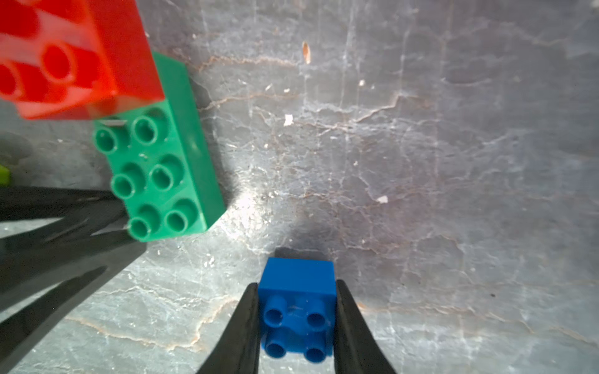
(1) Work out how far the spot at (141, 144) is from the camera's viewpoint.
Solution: around 7.8 cm
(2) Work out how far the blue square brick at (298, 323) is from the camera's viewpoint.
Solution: around 8.5 cm
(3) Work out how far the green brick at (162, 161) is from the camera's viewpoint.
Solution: around 7.7 cm
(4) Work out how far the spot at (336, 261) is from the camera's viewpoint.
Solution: around 10.4 cm
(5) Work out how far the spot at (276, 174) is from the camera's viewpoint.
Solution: around 9.6 cm
